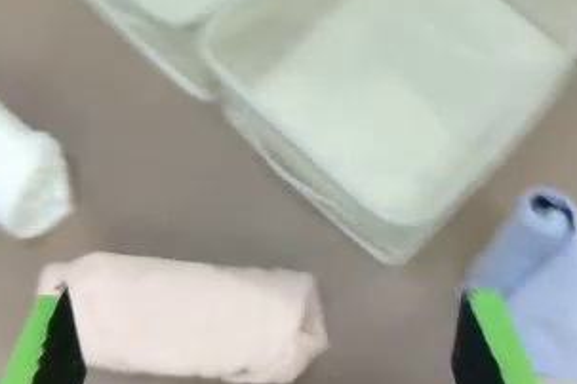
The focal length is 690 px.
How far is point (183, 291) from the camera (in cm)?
51.8
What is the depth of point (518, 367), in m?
0.106
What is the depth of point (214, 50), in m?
0.535
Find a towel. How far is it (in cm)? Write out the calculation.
Location: (168, 318)
Edge pixels: (177, 376), (188, 262)
Size in pixels = sqrt((188 - 177)^2 + (376 - 262)^2) = 115 px
Physical size ≈ 9.0 cm
Distance = focal length * physical size / size in pixels = 690 * 9.0 / 115 = 54.0 cm
